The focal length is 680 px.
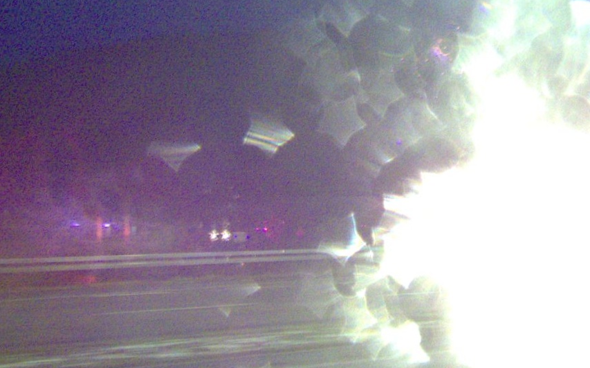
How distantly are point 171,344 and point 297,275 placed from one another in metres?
12.0

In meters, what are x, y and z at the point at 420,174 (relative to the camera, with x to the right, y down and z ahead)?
(4.73, -0.34, 25.45)

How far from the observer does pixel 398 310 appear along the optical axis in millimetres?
10050

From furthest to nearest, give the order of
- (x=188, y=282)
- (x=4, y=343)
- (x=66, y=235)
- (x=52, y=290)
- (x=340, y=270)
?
1. (x=66, y=235)
2. (x=340, y=270)
3. (x=188, y=282)
4. (x=52, y=290)
5. (x=4, y=343)

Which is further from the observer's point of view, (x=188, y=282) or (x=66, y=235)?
(x=66, y=235)

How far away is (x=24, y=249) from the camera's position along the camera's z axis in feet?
61.8

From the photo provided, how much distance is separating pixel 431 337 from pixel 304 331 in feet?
5.31

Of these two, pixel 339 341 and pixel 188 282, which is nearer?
pixel 339 341

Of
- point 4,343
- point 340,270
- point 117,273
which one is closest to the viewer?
point 4,343

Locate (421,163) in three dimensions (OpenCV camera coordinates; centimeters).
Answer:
(474, -73, 2527)

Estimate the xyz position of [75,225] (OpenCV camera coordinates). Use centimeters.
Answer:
(-680, 128, 2166)

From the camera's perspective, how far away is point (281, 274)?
1910 centimetres

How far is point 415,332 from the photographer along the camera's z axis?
27.4 ft

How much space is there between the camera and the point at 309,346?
770 centimetres

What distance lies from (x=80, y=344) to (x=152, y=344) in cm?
77

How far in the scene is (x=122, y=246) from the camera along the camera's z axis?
20.3 metres

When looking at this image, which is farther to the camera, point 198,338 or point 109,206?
point 109,206

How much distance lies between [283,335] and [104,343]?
6.52 feet

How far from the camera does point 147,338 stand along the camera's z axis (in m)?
7.92

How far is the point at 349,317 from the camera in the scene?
9.23 meters

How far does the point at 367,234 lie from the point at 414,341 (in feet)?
59.6

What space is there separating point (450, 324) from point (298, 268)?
11.1 metres

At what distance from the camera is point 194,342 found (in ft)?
24.9
